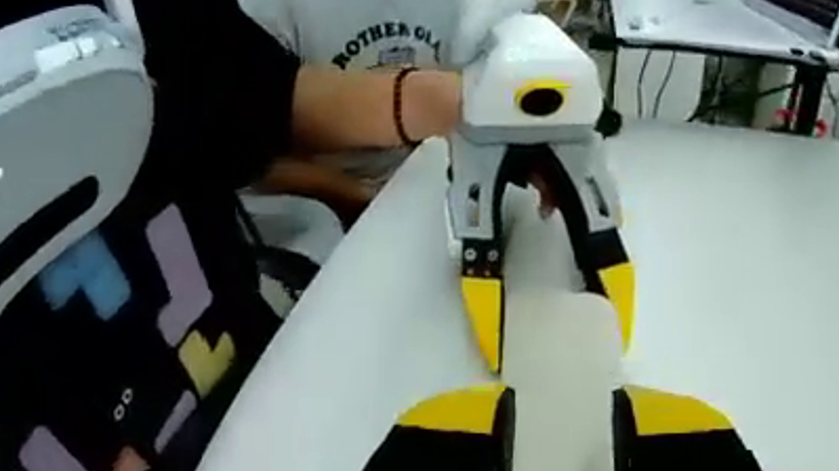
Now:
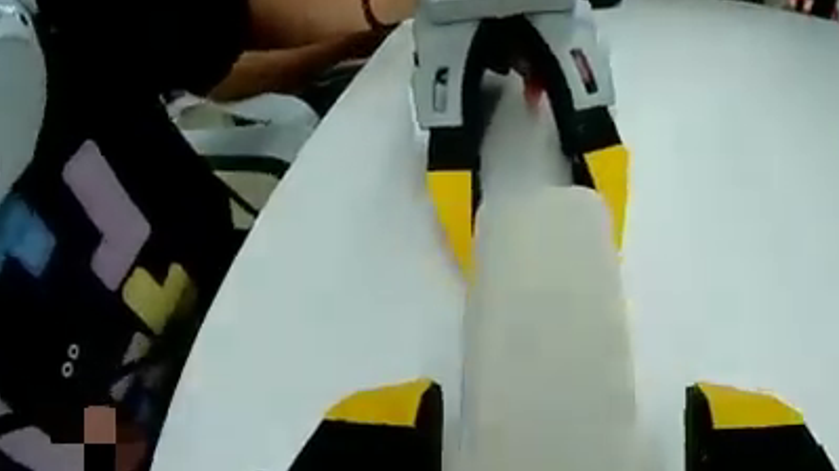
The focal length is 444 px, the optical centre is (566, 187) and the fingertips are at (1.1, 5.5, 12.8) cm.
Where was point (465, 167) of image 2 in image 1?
[495, 276]
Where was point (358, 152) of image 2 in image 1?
[393, 256]
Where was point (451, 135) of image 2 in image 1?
[482, 247]
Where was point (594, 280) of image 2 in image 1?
[605, 377]
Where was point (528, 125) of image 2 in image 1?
[545, 243]
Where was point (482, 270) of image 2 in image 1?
[506, 364]
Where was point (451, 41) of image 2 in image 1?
[481, 160]
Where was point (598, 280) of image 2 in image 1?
[609, 377]
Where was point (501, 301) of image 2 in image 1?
[523, 392]
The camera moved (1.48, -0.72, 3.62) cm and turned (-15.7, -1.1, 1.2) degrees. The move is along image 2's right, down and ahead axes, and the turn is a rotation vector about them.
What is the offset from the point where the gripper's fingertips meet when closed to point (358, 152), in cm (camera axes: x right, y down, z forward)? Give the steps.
In image 1: (393, 256)
Lens distortion: too large to triangulate
Depth ≈ 25.2 cm
Right of the camera ≈ -12.9 cm
Down from the camera ≈ -2.2 cm
From the fingertips = (right, down, depth) − fingertips = (-12.9, -2.2, 25.2) − (1.1, 5.5, 12.8) = (-14.0, -7.7, 12.4) cm
If I closed now, would that point be between the fingertips? no
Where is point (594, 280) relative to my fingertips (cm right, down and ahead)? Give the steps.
In image 1: (605, 377)
Lens distortion: too large to triangulate
Depth ≈ 15.1 cm
Right of the camera = (x − centre x) × depth / focal length = (594 − 566) × 15.1 / 444 = 1.0 cm
Down from the camera = (y − centre y) × depth / focal length = (280 − 187) × 15.1 / 444 = 3.2 cm
From the fingertips = (right, down, depth) − fingertips = (1.0, 3.2, 15.1) − (1.1, 5.5, 12.8) = (-0.1, -2.3, 2.3) cm
If I closed now, would that point be between the fingertips? no
